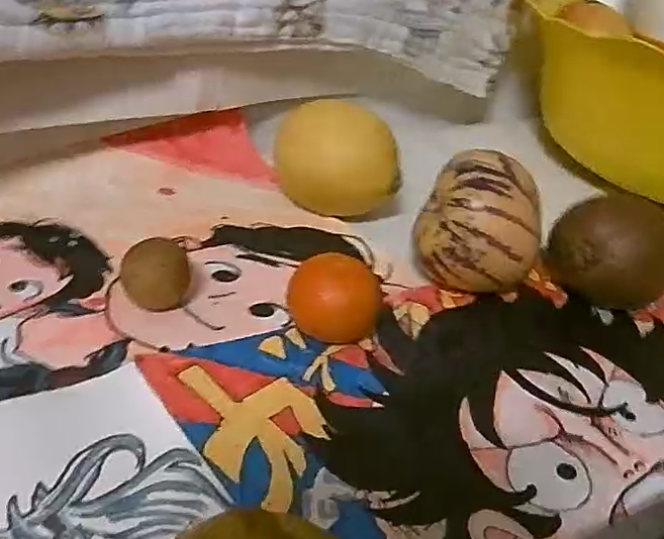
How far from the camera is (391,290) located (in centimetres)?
30.9

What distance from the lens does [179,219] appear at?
0.338m

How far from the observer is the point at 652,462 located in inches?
9.21

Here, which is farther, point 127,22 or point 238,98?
point 238,98

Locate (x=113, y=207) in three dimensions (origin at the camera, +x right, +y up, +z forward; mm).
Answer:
(-100, 31, 337)

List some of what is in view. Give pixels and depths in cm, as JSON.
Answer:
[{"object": "striped fruit", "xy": [476, 217], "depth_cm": 28.7}, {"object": "small brown fruit", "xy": [156, 273], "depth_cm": 26.6}, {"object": "yellow fruit", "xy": [334, 157], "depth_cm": 33.6}, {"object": "brown round fruit", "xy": [612, 250], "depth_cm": 30.1}, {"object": "small orange fruit", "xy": [334, 297], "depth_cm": 26.0}]

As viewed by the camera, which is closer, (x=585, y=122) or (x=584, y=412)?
(x=584, y=412)

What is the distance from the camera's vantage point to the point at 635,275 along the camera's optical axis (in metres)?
0.304

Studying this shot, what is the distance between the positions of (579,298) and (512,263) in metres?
0.052

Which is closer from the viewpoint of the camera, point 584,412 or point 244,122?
point 584,412

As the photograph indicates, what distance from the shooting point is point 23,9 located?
0.268m

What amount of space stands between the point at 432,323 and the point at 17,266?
0.548 ft

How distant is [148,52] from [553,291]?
0.691 feet

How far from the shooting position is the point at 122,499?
0.191 metres

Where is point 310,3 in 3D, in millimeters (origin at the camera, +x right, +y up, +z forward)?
(-8, 136, 364)

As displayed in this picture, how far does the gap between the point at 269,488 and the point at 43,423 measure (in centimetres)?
7.1

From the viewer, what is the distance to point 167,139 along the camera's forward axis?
375 mm

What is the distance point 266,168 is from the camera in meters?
0.388
